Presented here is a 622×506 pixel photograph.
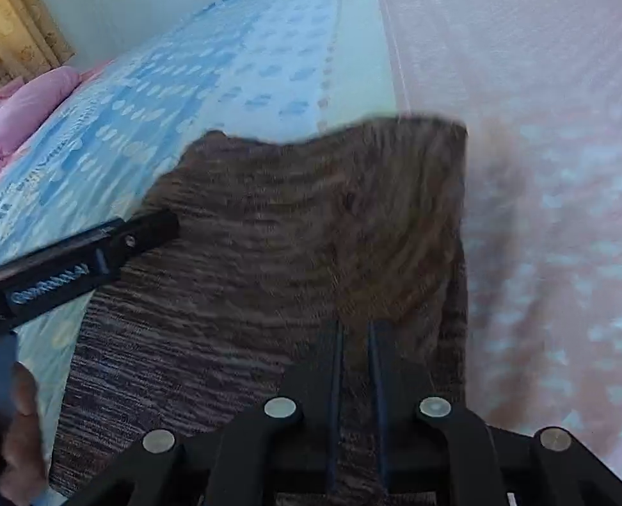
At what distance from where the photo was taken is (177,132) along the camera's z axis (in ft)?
1.275

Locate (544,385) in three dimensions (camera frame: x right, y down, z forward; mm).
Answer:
(89, 54, 128)

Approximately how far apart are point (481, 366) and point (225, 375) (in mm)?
104

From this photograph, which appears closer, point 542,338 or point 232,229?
point 542,338

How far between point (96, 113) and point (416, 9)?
2.018 feet

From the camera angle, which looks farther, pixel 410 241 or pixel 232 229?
pixel 232 229

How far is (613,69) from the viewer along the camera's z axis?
0.708ft

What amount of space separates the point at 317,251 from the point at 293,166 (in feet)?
0.246

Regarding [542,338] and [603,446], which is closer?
[603,446]

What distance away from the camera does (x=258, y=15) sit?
673 mm

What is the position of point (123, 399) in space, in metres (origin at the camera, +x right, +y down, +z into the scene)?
(-0.089, 0.069, 0.161)

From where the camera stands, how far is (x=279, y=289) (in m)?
0.170

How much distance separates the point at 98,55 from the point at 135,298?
2426 mm

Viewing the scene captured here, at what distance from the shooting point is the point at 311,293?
0.530ft

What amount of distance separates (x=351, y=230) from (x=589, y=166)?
142 mm

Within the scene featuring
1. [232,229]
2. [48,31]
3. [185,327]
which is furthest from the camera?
[48,31]

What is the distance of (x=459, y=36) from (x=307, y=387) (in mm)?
367

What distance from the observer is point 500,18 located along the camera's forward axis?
0.328 metres

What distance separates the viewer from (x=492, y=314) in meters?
0.157

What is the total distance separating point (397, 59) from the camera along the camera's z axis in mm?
327

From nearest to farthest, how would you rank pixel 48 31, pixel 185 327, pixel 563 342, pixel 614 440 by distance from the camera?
pixel 614 440
pixel 563 342
pixel 185 327
pixel 48 31

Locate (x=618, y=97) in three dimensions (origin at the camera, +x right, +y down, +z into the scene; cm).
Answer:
(21.1, -10.6, 19.5)

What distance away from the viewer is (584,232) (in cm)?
15.9
